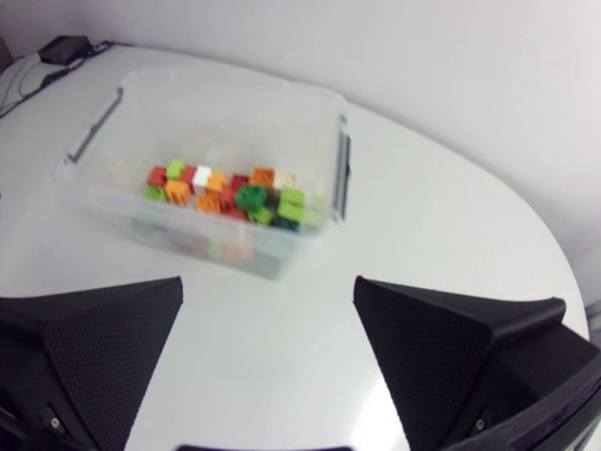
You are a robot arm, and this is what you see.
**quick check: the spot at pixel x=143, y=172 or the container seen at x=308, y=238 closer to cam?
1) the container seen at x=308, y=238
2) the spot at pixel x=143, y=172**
1

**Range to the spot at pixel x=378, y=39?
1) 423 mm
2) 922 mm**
1

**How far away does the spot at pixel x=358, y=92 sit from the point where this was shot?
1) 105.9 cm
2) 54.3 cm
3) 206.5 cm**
2

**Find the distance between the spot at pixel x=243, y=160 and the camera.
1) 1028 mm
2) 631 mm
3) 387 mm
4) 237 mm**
3

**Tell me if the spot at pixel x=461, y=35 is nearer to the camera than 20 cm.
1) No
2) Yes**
1

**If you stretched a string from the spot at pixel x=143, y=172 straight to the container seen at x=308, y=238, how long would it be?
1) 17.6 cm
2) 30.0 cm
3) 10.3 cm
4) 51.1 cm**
2

